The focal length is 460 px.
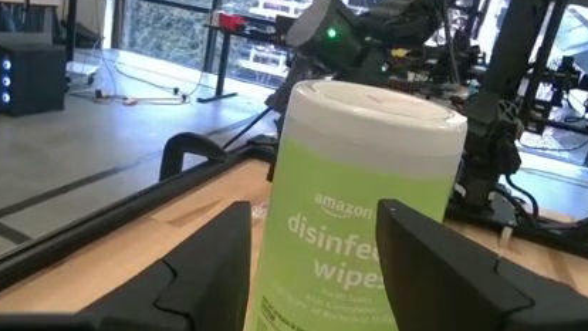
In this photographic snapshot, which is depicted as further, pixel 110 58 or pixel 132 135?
pixel 110 58

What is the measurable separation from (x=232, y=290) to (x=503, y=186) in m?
0.722

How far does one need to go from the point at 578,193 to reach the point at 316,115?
431.4 cm

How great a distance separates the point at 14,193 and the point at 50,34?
2.008 metres

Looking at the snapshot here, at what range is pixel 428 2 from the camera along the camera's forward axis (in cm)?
54.0

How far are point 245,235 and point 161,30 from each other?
19.189 ft

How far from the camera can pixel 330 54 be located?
1.677 ft

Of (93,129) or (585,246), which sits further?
(93,129)

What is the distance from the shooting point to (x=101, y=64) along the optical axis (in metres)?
5.195

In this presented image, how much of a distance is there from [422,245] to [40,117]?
394.0 centimetres

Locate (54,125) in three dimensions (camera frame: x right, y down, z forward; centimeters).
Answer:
(-179.4, -29.8, 335.9)

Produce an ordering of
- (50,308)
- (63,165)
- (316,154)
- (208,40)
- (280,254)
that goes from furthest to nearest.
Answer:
(208,40)
(63,165)
(50,308)
(280,254)
(316,154)

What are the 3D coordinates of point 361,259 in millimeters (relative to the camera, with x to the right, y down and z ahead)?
(36, 51, 255)

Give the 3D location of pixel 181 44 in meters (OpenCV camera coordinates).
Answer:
(-1.356, -1.451, 5.403)

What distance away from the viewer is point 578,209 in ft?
11.486

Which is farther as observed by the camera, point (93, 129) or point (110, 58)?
point (110, 58)

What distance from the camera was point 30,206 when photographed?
222.9cm

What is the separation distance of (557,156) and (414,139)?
15.419 ft

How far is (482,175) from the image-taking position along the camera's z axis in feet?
2.265

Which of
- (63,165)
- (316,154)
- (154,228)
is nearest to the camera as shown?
(316,154)

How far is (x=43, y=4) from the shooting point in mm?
3483

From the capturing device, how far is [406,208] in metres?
0.101

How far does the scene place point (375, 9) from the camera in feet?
1.854
